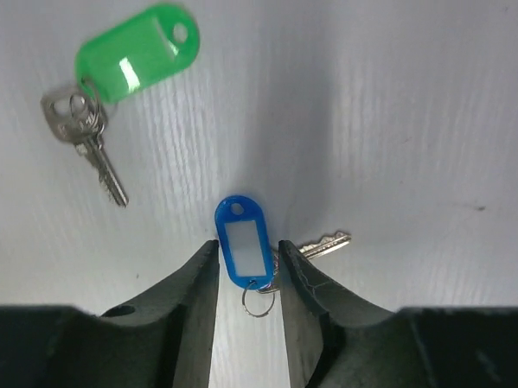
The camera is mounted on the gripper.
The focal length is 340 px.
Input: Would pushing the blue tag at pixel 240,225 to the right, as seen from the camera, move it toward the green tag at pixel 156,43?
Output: no
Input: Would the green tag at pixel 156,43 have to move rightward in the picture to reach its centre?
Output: yes
